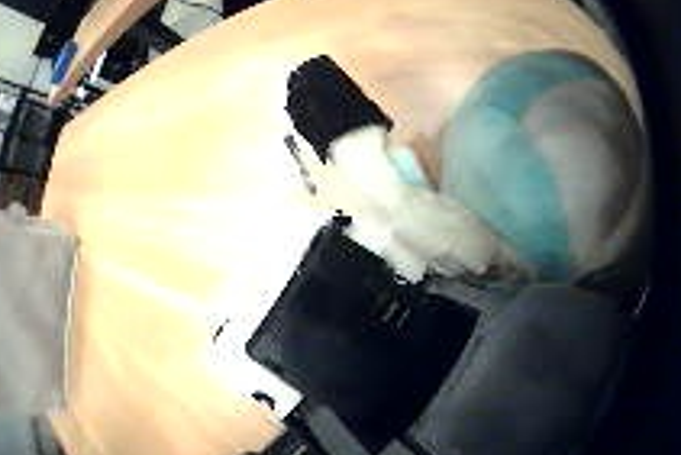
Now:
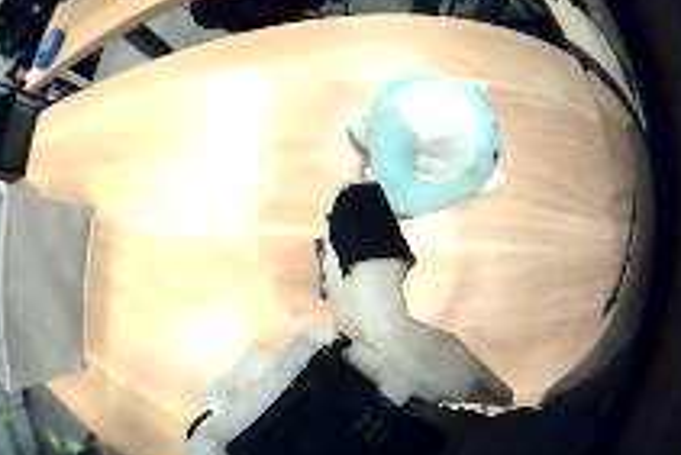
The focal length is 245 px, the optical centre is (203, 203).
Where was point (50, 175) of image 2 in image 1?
[58, 195]
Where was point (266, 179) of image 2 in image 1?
[259, 239]
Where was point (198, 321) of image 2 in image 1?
[154, 415]
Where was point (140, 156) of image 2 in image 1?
[120, 183]
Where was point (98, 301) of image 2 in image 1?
[75, 345]
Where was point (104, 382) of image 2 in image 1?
[78, 427]
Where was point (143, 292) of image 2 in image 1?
[108, 354]
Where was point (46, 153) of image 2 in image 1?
[60, 170]
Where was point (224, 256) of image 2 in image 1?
[188, 349]
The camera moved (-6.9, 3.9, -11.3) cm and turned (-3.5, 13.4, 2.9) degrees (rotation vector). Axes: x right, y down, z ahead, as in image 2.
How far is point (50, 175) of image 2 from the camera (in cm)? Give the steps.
Same point in image 1: (58, 195)
Lens distortion: too large to triangulate
Estimated depth ≈ 53.3 cm
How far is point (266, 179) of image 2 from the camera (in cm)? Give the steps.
Same point in image 1: (259, 239)
Lens distortion: small
Corrected for the turn = (259, 239) rotated by (3.5, -13.4, -2.9) degrees = (202, 222)
Disparity in x = 202 - 266 = -64 px
Pixels from centre = 202 - 203 = -1 px
Depth = (focal length · move right - pixels from centre · move ahead) / disparity = (245 · (-6.9) - (-1) · (-11.3)) / (-64) = (-1690.5 - 11.3) / (-64) = -1701.8 / (-64) = 26.6 cm
